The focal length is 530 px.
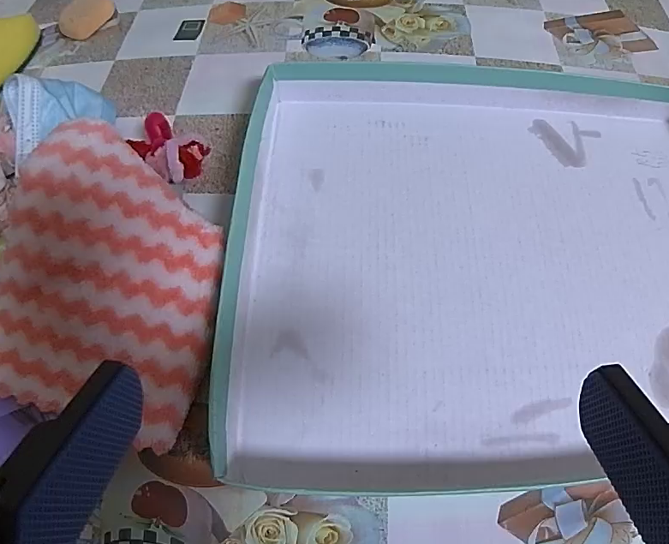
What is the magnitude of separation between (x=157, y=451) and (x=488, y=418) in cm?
14.6

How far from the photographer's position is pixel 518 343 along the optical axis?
0.241 metres

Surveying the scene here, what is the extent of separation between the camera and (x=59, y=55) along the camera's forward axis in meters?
0.356

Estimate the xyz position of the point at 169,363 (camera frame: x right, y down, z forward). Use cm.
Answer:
(-7.1, 4.1, 21.8)

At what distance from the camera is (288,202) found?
0.920 feet

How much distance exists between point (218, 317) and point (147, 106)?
17.5 centimetres

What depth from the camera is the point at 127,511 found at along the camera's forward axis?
0.690ft

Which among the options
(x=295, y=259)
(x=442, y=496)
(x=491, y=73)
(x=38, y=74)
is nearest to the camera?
(x=442, y=496)

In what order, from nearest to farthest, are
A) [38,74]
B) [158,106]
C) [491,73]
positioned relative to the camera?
1. [491,73]
2. [158,106]
3. [38,74]

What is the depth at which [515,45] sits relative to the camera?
34.1 cm

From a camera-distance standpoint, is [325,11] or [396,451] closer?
[396,451]

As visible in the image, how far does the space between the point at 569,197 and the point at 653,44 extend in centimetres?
20.2

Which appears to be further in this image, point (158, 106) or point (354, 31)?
point (354, 31)

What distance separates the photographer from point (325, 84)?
0.303 m

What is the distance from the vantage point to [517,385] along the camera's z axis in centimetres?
23.1

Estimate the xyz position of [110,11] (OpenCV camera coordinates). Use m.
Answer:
(-0.189, -0.208, 0.366)

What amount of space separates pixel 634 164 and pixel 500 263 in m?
0.124

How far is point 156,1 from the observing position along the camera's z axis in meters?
0.380

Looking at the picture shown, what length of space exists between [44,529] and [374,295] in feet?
0.657

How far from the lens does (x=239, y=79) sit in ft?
1.082

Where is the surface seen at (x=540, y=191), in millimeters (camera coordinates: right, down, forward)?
(116, -44, 280)

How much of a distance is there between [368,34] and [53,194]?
0.245 meters

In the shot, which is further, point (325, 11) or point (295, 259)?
point (325, 11)
